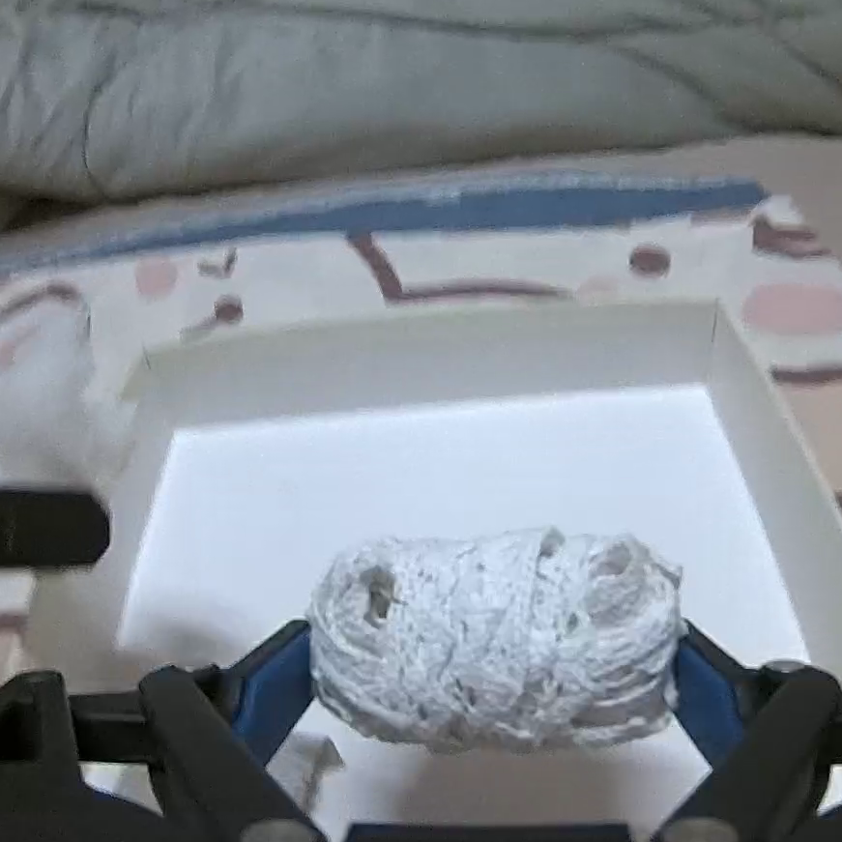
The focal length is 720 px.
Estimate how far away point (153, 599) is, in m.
0.266
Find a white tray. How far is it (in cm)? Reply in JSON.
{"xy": [283, 449], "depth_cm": 32.3}
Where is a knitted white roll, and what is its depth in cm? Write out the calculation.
Position in the image: (525, 640)
Opposite edges: (312, 654), (683, 631)
Apparent span = sqrt((683 - 312)**2 + (654 - 631)**2) = 372 px
True span ~ 6.3 cm
Depth = focal length * true span / apparent span = 720 * 6.3 / 372 = 12.2 cm
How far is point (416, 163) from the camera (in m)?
0.566
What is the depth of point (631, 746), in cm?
21.9
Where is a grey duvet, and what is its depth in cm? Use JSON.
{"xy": [143, 47], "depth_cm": 55.1}
